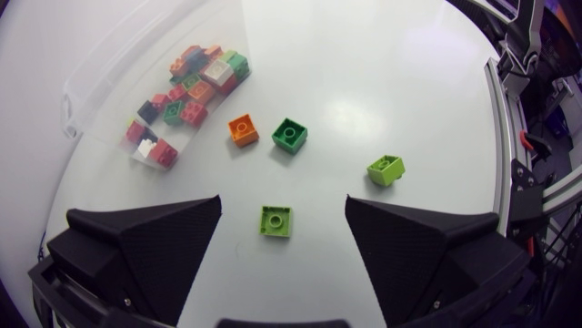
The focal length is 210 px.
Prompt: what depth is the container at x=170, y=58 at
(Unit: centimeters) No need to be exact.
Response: 19 centimeters

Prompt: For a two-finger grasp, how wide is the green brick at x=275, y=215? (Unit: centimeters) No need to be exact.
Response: 3 centimeters

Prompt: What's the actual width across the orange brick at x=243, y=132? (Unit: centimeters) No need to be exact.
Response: 3 centimeters

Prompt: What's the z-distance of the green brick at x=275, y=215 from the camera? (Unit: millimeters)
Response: 206 millimeters

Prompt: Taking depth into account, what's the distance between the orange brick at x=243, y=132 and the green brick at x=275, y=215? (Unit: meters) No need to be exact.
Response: 0.11 meters

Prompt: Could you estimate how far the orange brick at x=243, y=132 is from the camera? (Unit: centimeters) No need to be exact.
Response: 26 centimeters

